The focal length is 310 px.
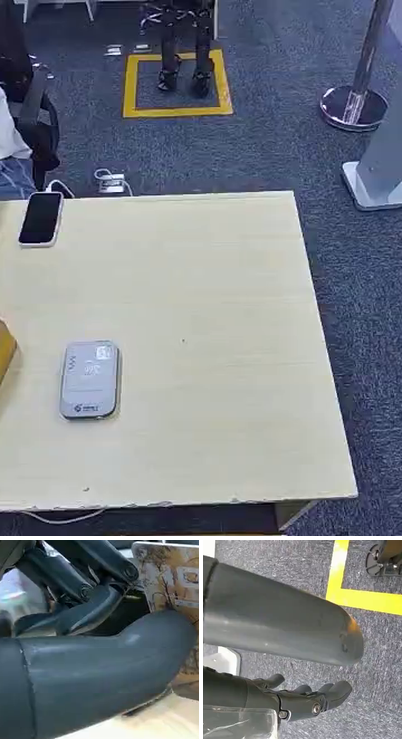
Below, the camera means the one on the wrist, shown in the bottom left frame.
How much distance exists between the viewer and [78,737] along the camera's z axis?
52.2 centimetres

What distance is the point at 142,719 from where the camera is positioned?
0.504 meters

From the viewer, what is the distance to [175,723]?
0.461m

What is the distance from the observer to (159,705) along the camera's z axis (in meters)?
0.526

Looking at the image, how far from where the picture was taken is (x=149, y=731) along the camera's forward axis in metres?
0.467

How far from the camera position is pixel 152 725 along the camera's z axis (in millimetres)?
480

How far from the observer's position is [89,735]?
0.517 m
